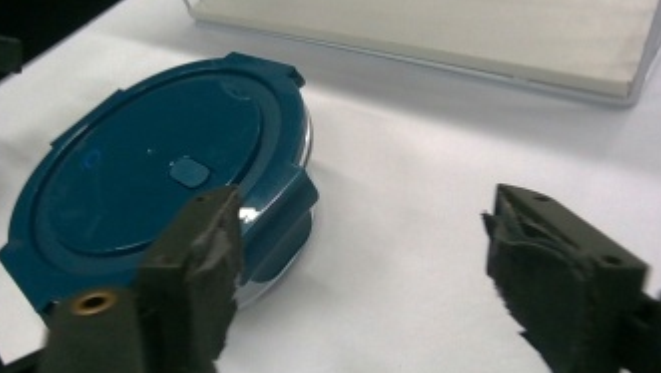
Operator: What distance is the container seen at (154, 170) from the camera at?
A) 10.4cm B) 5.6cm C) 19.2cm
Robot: C) 19.2cm
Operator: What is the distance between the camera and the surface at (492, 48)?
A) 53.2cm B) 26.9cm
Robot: B) 26.9cm
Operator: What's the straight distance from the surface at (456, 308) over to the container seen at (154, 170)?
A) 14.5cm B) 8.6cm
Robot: A) 14.5cm
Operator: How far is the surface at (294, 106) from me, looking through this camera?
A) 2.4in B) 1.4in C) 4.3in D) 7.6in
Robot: D) 7.6in
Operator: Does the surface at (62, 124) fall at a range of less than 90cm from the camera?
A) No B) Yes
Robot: B) Yes
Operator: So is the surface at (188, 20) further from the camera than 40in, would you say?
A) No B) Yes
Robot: A) No
